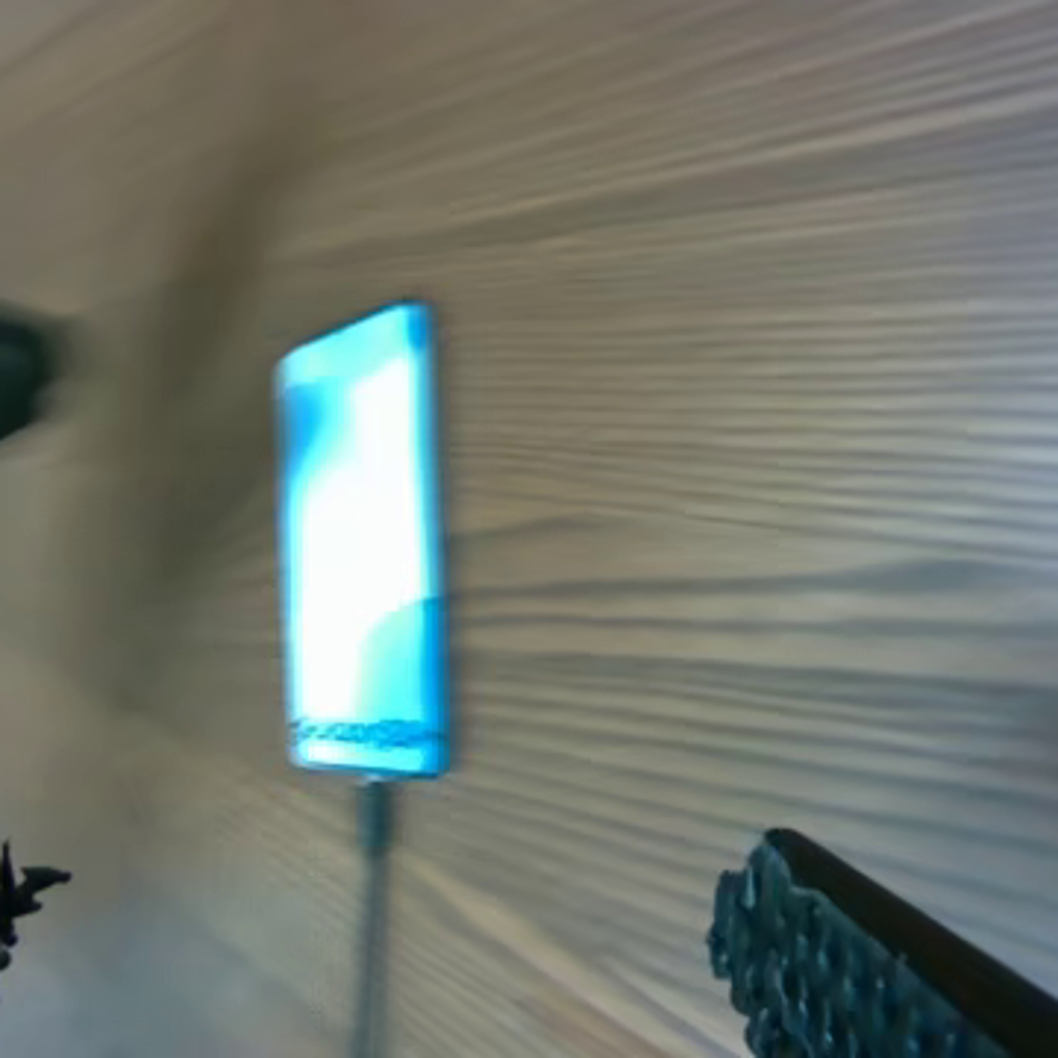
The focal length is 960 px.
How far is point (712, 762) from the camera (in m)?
0.239
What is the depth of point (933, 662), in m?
0.203
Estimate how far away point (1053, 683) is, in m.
0.187
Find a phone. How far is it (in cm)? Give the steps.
Pixel: (360, 504)
Opposite edges: (353, 320), (370, 775)
Apparent size = √((370 − 353)² + (775 − 320)²) = 455 px
Actual size ≈ 15.9 cm
Distance from the camera = focal length × actual size / apparent size = 960 × 15.9 / 455 = 33.5 cm
